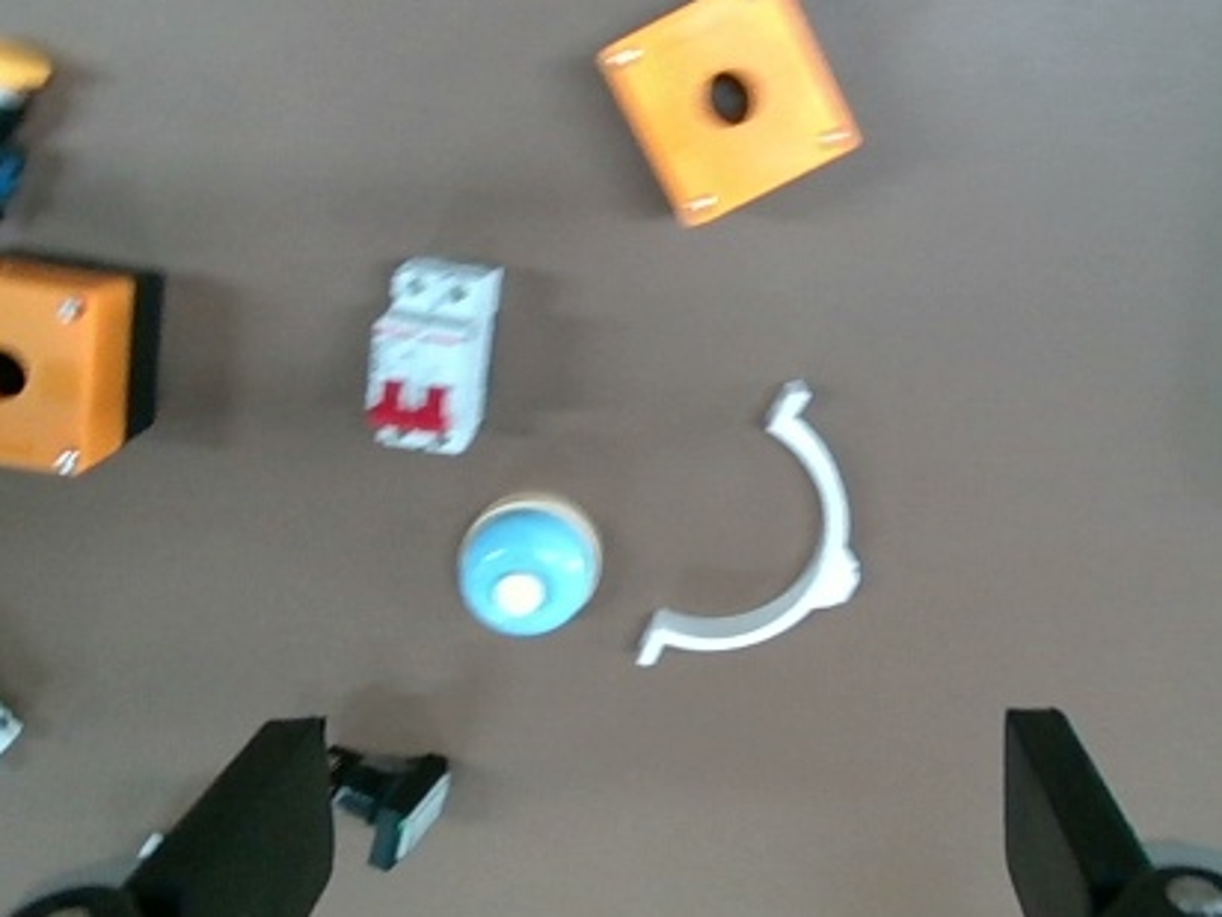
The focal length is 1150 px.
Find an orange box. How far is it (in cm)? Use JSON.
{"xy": [725, 87], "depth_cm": 45.4}
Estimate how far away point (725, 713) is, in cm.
57.0
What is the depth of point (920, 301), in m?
0.529
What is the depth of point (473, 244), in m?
0.519
